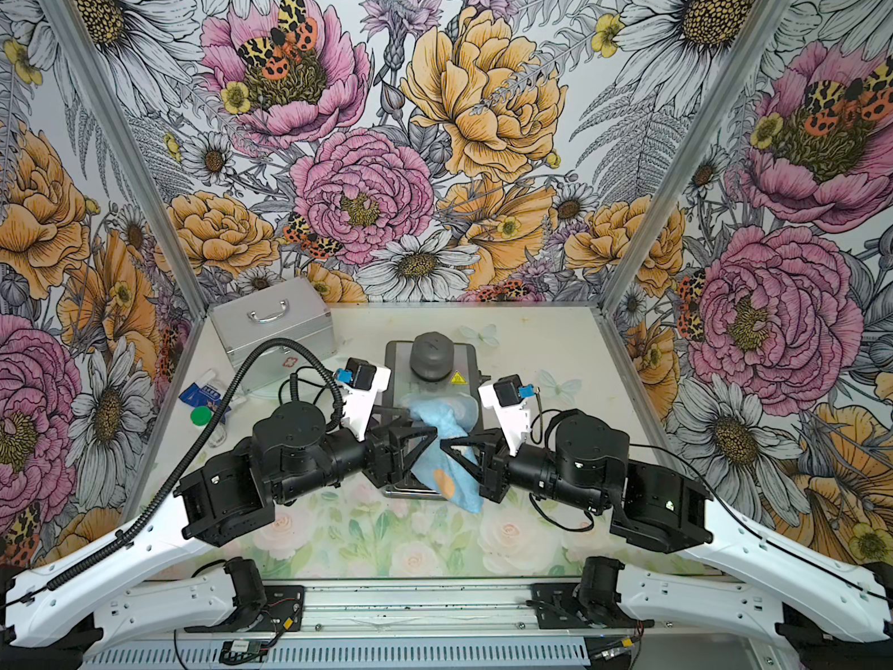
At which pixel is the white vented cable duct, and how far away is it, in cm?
(199, 654), 71.4 cm
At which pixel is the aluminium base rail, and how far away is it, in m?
(385, 608), 0.769 m
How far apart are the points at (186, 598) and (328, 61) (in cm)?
91.9
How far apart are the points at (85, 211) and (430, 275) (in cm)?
79.5
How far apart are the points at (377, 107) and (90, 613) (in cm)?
91.1
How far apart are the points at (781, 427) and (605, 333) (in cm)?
50.7
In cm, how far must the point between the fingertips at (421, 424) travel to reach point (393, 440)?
9.2
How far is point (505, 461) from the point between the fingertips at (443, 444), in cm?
10.9
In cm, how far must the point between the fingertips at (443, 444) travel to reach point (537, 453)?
13.0
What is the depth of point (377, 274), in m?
1.193
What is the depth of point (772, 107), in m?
0.744
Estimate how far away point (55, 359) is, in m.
0.730
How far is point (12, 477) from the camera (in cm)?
64.5
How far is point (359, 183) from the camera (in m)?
0.989
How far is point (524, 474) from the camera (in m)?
0.515
